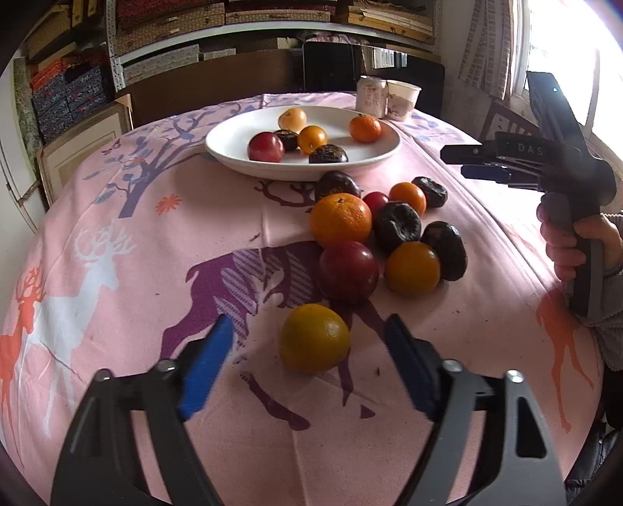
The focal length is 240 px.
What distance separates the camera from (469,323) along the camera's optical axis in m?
0.139

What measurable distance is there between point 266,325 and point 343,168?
0.149m

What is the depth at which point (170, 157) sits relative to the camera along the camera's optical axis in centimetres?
30.3

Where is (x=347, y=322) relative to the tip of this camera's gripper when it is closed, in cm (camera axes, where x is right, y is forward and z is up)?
(2.5, 1.5, -0.7)

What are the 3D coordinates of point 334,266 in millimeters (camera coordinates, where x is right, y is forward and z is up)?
(15, 138, -6)

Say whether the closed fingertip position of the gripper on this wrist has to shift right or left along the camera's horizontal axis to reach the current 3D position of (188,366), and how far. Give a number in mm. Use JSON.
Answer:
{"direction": "left", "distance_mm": 41}

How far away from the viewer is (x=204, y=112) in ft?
1.466

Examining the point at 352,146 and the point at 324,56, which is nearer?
the point at 352,146

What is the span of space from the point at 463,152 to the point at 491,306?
0.432 feet

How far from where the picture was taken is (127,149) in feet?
1.181

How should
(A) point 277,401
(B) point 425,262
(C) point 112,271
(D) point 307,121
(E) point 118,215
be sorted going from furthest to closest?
(D) point 307,121, (E) point 118,215, (C) point 112,271, (B) point 425,262, (A) point 277,401

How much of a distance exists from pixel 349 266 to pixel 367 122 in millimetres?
251

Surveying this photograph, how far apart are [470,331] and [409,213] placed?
0.331 feet

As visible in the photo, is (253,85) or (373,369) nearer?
(373,369)

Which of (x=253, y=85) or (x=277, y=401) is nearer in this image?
(x=277, y=401)

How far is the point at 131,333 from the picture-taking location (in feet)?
0.432

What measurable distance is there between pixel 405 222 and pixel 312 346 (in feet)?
0.389

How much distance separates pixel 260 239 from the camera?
193mm

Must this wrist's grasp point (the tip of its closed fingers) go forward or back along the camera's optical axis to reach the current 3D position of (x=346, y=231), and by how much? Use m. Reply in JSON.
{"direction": "forward", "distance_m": 0.030}

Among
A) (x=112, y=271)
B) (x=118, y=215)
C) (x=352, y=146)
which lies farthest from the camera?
(x=352, y=146)

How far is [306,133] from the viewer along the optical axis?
0.840 feet

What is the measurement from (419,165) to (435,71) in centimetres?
143.3

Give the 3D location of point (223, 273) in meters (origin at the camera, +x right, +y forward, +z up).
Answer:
(-0.063, 0.170, -0.013)

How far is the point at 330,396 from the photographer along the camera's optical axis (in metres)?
0.115

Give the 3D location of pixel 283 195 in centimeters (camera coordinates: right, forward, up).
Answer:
(-2.5, 23.3, 6.1)

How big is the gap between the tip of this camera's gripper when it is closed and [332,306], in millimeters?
28

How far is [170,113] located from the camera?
86.0 cm
